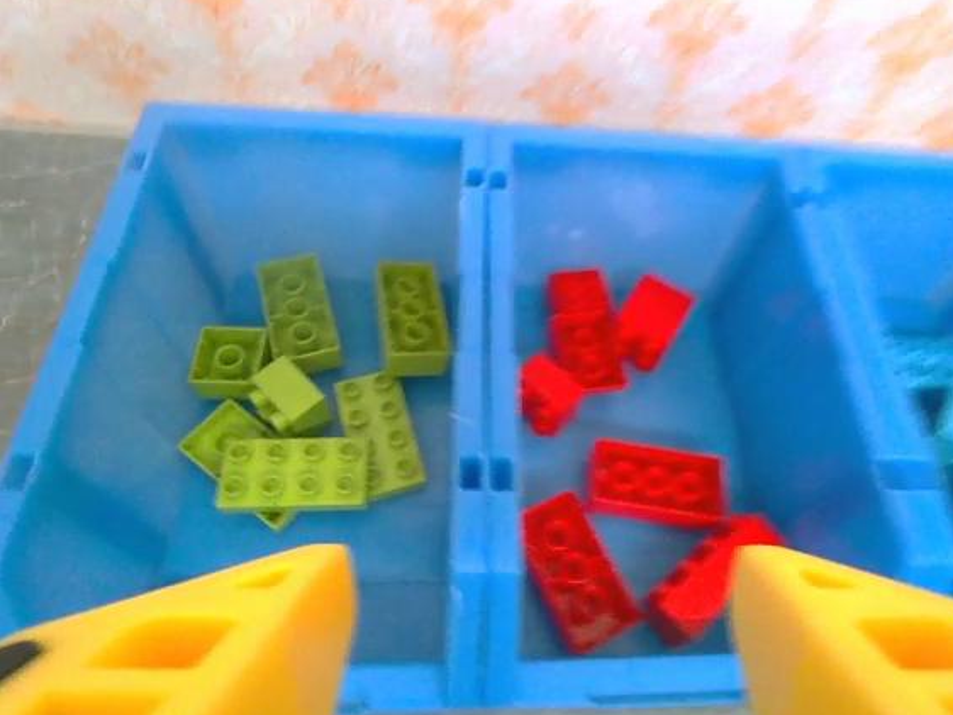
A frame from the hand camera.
I need the actual distance from the lime green brick at (x=373, y=409) to the red lego brick at (x=587, y=598), not the on-screen one. -> 137 mm.
teleop here, will the red lego brick at (x=587, y=598) fit between the pads at 14 mm open? Return a boolean. -> False
In the real world, how long is the red lego brick at (x=587, y=598)? -> 64 mm.
What is the depth value of the red lego brick at (x=587, y=598)? -> 289 mm.
